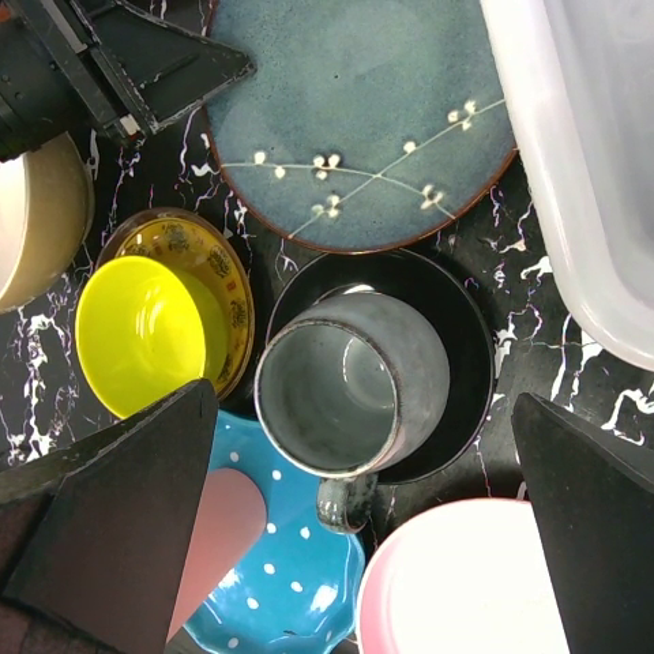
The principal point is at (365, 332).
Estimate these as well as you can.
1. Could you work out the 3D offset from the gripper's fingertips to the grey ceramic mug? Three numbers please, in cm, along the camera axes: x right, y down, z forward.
(-0.7, 1.3, 19.8)
